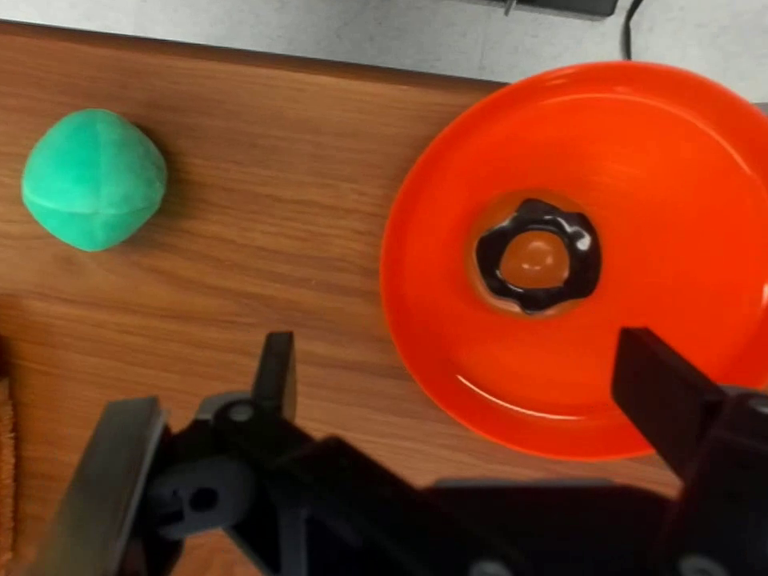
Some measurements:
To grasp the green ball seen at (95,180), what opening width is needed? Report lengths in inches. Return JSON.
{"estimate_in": 2.4}
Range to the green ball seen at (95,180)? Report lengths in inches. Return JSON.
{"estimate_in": 9.9}
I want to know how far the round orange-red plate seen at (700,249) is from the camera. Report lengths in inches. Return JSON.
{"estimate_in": 10.4}
